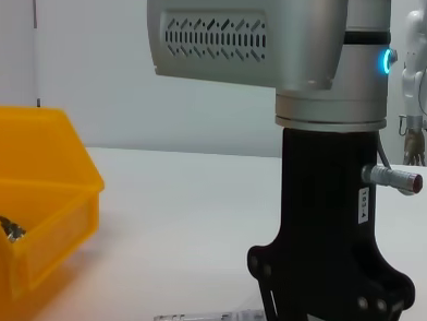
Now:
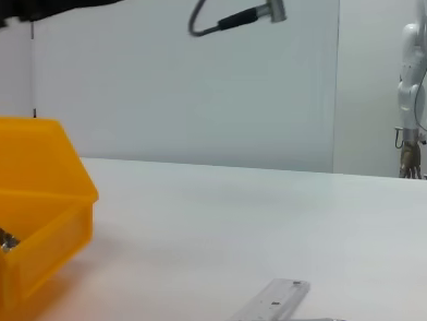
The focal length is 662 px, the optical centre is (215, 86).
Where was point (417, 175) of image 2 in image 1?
[421, 162]
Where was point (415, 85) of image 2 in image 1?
[419, 72]
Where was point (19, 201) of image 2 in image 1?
[24, 191]
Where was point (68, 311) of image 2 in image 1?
[75, 301]
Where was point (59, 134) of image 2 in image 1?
[64, 124]
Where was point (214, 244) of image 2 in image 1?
[220, 232]
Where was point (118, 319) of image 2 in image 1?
[125, 308]
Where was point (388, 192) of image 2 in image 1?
hidden
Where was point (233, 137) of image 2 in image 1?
[238, 125]
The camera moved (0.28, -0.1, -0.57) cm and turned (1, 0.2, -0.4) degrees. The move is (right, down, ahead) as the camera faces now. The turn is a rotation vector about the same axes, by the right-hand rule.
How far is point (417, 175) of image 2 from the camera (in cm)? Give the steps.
Same point in image 1: (421, 162)
Lens distortion: small
Without the rotation = (421, 162) rotated by (-1, -0.2, 0.4) degrees = (418, 175)
Shift in x = 418 - 417 = 1 px, too small to triangulate
Depth ≈ 237.6 cm
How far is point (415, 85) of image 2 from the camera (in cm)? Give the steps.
Same point in image 1: (419, 72)
Lens distortion: small
Without the rotation = (419, 72) rotated by (-1, -0.2, 0.4) degrees = (416, 85)
Shift in x = 416 - 415 = 1 px, too small to triangulate
Depth ≈ 223.8 cm
